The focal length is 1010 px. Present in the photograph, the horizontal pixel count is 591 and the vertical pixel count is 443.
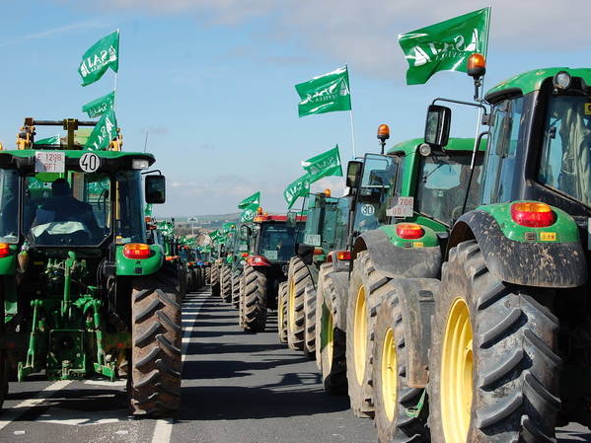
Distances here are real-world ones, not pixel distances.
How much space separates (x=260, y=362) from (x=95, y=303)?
214 inches

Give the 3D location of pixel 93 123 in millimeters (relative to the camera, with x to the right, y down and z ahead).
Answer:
(-3098, -1496, 15478)

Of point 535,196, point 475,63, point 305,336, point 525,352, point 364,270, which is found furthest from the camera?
point 305,336

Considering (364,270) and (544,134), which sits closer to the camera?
(544,134)

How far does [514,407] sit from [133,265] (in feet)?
16.7

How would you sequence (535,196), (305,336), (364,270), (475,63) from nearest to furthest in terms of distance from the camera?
(535,196) → (475,63) → (364,270) → (305,336)

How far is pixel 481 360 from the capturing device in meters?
5.11

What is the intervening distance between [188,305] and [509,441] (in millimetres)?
27410

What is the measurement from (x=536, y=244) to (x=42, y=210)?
615 cm

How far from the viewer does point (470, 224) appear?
569 cm

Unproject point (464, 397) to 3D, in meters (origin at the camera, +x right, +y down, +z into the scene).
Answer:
(1.01, 1.05, 6.06)

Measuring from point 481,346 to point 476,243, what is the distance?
2.87 ft

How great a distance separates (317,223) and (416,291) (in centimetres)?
874

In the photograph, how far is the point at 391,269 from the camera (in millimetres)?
8141

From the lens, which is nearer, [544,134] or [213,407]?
[544,134]

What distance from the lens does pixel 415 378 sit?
22.7ft

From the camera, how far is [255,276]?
19696 millimetres

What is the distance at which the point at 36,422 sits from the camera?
920 centimetres

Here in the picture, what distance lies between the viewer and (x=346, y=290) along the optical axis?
10.9m

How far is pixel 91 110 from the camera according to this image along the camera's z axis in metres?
19.4

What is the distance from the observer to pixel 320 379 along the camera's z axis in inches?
496

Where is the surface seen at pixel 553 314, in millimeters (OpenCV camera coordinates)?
(1318, 475, 5197)

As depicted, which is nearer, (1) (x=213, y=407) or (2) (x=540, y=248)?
(2) (x=540, y=248)
